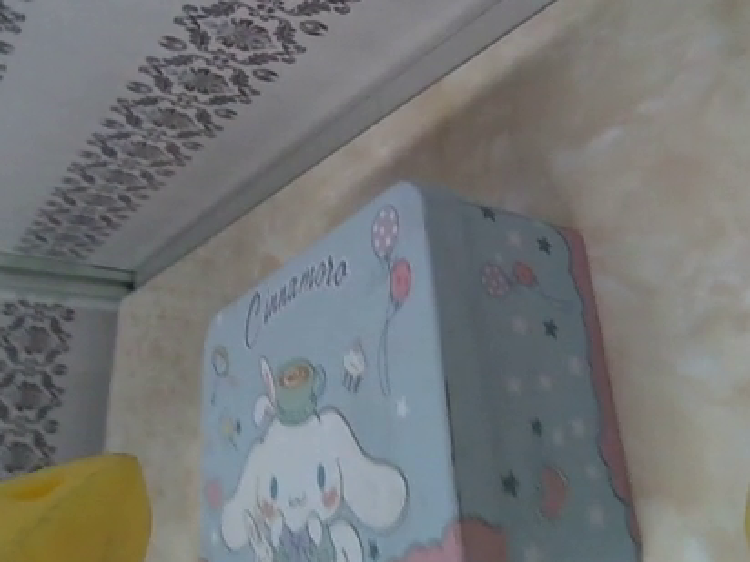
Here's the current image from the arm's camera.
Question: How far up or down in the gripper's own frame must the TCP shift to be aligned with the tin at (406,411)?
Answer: Down 6.5 centimeters

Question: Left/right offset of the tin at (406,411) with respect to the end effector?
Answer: Left 1.1 centimeters

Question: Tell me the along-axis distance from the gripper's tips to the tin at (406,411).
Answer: 9.0 centimeters

